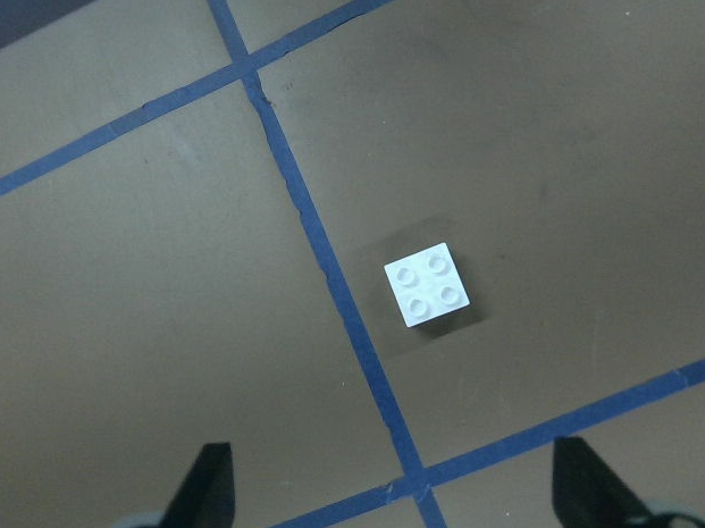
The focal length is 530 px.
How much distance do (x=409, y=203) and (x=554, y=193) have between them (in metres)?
0.072

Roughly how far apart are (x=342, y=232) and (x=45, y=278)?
0.564ft

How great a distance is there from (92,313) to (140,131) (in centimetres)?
10.6

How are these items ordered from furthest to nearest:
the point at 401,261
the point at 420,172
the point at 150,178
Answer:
the point at 150,178 > the point at 420,172 > the point at 401,261

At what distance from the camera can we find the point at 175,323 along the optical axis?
11.30 inches

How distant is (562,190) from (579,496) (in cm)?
17.0

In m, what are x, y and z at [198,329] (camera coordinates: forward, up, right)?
(0.285, -0.036, -0.083)

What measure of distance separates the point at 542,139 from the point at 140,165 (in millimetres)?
216

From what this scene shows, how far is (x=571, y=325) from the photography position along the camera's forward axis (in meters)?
0.259

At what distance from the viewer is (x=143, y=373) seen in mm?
288

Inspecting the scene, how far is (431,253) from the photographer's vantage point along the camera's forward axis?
0.821 ft

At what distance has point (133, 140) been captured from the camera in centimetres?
29.6

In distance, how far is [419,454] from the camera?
10.47 inches

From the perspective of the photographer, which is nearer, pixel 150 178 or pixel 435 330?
pixel 435 330

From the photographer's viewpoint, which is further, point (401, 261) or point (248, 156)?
point (248, 156)

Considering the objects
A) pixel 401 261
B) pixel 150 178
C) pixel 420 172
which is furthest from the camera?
pixel 150 178

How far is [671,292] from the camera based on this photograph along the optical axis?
253 millimetres

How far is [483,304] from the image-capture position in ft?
0.871

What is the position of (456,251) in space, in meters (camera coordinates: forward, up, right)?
(0.268, 0.006, 0.053)

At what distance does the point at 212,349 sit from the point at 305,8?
0.191 metres

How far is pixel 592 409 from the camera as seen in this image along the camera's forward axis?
0.839ft

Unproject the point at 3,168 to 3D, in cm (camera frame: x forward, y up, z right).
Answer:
(30.6, 5.6, -20.3)
